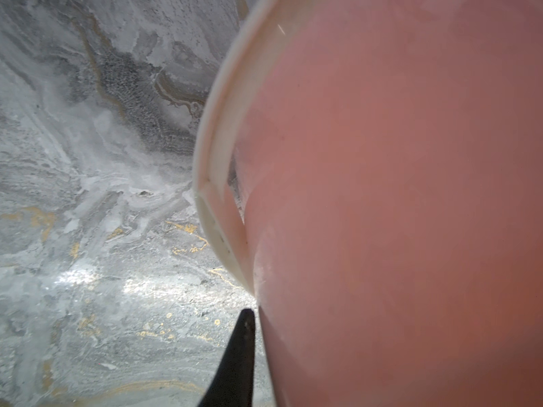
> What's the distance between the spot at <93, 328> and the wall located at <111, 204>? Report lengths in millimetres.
Around 90 mm.
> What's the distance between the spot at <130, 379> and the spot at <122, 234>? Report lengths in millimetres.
Around 115 mm.
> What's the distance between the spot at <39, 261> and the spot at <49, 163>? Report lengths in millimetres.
Around 62 mm.
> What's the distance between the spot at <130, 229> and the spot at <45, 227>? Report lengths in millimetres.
Around 48 mm.
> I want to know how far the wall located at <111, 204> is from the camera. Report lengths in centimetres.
That's 16.2 cm.
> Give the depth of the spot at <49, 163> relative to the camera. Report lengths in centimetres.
Looks like 14.5 cm.
